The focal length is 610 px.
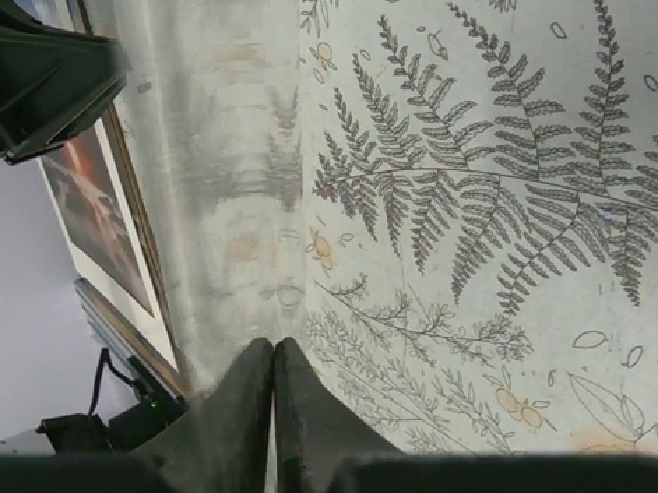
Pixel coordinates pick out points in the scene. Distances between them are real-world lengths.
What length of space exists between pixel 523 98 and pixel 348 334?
0.514 feet

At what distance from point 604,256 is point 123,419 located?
58.5 cm

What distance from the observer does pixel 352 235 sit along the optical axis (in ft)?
0.85

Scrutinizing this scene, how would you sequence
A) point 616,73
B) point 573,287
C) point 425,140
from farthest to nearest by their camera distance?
point 425,140, point 573,287, point 616,73

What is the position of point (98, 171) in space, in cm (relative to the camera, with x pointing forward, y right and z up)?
(52.2, -20.4, 6.7)

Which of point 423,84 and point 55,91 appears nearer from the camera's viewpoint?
point 423,84

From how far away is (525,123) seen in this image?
0.571 ft

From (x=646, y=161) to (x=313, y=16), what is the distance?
0.13 metres

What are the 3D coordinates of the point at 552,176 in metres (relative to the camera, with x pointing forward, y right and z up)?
(0.174, 0.061, 0.019)

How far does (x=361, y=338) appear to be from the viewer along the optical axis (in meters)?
0.29

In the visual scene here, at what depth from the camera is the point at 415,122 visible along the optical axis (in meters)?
0.21

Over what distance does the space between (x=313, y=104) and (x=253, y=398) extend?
0.16 m

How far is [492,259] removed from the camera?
0.668ft

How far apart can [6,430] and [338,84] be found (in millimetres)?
897

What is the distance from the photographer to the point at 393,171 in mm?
225

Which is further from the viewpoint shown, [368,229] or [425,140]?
[368,229]

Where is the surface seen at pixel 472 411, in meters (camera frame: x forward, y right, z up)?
(0.244, 0.057, -0.066)

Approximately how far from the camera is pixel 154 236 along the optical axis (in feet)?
1.53

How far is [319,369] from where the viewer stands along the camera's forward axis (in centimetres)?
33.6

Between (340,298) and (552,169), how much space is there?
0.445 ft

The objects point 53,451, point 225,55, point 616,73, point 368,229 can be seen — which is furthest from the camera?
point 53,451

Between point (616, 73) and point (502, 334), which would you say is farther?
point (502, 334)

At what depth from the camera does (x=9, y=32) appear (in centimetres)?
30.4
